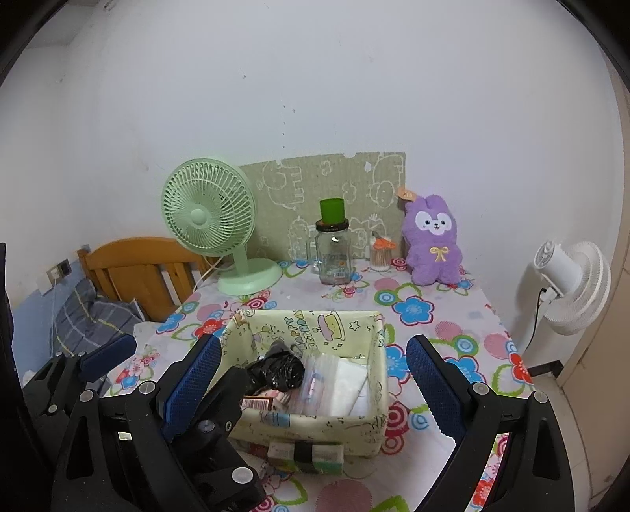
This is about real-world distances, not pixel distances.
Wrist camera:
Between the point at x=233, y=396 and the point at x=367, y=456, the distance is 21cm.
Between the point at x=410, y=140 and the point at x=189, y=344, the distance is 67cm.
Between the point at x=367, y=436 and the point at x=277, y=318, the distance is 19cm.
The z-distance from the camera to the point at x=367, y=436 is 18cm.
Of the pair the point at x=277, y=318 and the point at x=189, y=344, the one farther out is the point at x=189, y=344.
The camera's distance to the point at x=327, y=436 comes out to 19cm.
